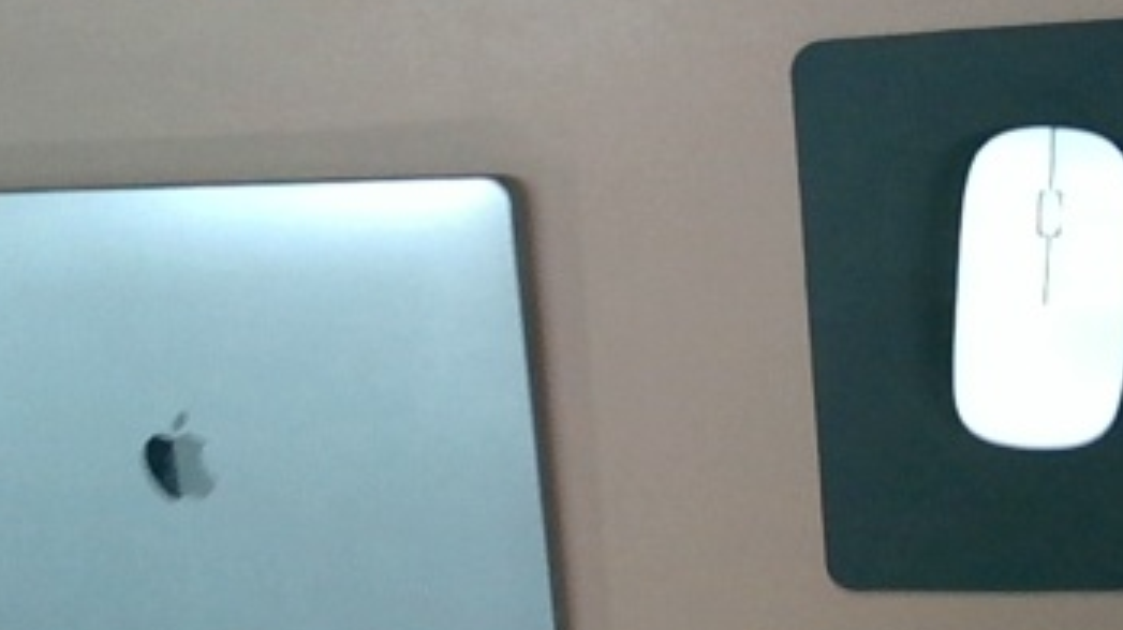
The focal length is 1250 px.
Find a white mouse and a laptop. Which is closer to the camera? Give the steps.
White mouse: pixel (1047, 226), depth: about 40.7 cm
Laptop: pixel (188, 435), depth: about 49.5 cm
Depths: 40.7 < 49.5
Closer to the camera: white mouse
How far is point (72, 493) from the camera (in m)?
0.511
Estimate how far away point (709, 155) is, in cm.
44.6
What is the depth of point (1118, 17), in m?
0.415
